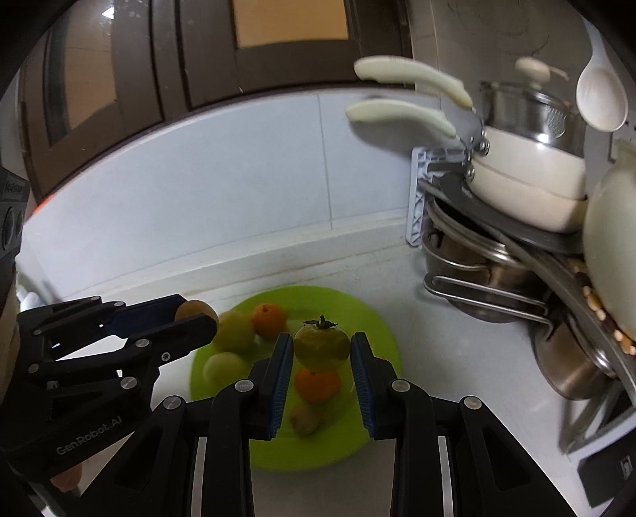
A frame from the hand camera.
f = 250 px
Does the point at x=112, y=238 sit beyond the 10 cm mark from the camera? Yes.
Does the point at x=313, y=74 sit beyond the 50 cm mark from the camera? No.
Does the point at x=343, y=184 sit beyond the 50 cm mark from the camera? No.
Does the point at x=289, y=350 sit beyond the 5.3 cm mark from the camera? Yes.
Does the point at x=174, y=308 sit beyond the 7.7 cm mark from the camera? Yes.
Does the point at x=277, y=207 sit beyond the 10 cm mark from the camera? Yes.
